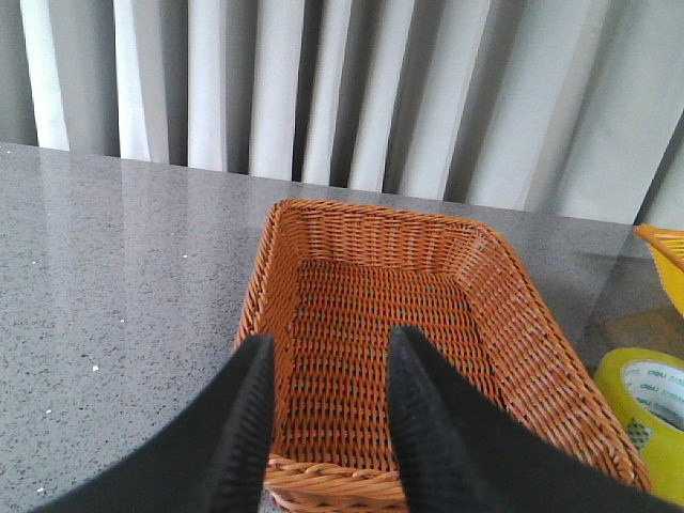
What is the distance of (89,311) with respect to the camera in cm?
44.2

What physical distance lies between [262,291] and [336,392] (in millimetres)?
93

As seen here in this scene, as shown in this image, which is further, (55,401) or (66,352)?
(66,352)

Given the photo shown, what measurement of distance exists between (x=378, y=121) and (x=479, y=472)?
69.0 cm

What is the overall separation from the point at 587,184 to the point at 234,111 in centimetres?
51.6

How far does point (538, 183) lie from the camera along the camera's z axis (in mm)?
778

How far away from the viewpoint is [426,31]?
2.233ft

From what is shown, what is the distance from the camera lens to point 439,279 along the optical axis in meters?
0.545

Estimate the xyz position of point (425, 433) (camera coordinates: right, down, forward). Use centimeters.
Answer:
(1.3, 3.1, 8.2)

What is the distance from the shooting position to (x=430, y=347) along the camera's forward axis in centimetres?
10.0

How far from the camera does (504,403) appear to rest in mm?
408

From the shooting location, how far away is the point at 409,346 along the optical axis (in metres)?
0.100

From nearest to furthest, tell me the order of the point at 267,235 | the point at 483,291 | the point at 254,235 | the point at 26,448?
the point at 26,448, the point at 267,235, the point at 483,291, the point at 254,235

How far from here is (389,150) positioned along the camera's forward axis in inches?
30.14

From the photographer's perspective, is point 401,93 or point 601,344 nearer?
point 601,344

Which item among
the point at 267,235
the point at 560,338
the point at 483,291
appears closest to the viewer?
the point at 560,338

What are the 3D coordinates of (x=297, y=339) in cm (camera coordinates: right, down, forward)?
(-3.7, 8.8, 43.2)

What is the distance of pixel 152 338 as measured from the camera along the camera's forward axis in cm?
42.5

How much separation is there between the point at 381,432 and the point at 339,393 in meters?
0.042

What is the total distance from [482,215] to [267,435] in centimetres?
69.5

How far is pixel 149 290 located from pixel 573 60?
1.924ft

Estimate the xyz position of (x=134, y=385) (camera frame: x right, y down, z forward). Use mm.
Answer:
(-150, 110, 380)
